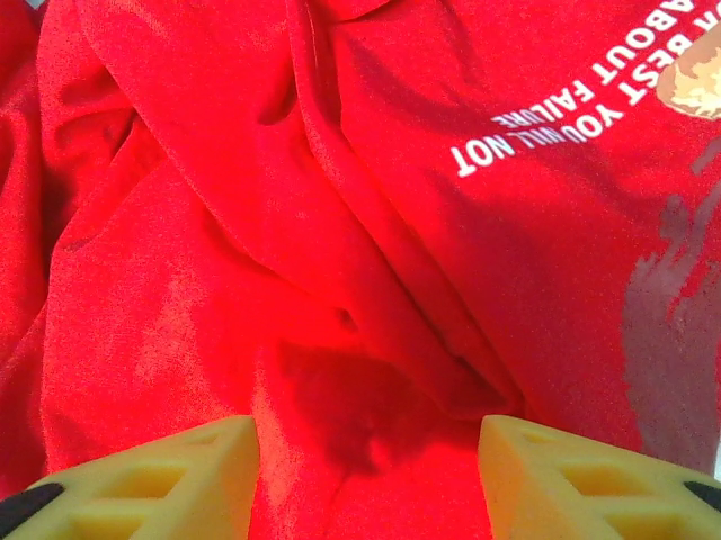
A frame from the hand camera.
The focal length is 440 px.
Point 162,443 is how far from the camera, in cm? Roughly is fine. about 8 centimetres
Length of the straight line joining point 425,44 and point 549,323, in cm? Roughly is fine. about 11 centimetres
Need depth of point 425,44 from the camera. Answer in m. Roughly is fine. about 0.16 metres
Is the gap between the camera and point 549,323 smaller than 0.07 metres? no
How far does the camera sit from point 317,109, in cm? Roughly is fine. about 14 centimetres
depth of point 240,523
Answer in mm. about 83 millimetres
